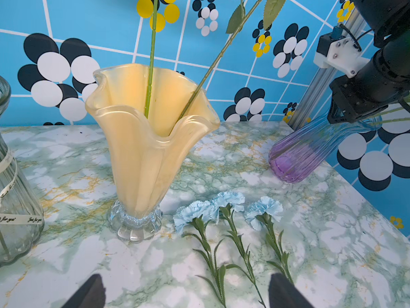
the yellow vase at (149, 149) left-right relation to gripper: left
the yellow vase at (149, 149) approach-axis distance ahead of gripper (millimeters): 143
